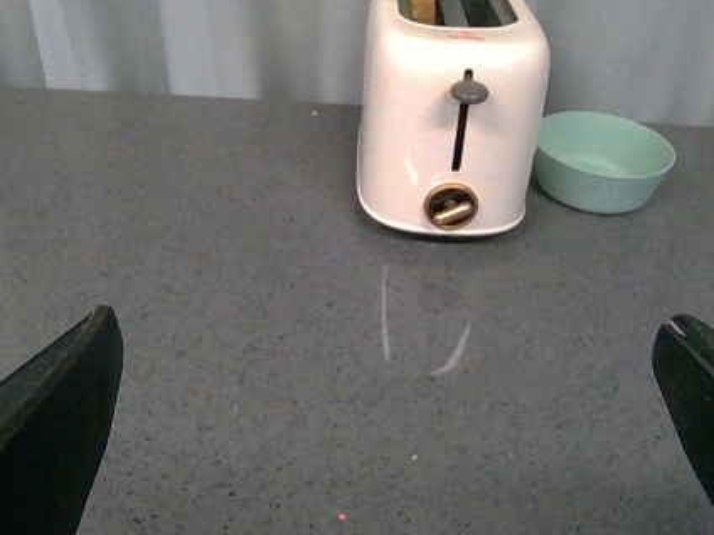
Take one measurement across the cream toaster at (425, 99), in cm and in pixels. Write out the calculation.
Real span: about 12.7 cm
Endpoints: (363, 95), (541, 109)
Span in the image = sqrt((541 - 363)^2 + (109 - 95)^2) = 179 px
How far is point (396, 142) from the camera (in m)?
0.482
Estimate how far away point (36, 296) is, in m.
0.467
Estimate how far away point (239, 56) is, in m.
0.728
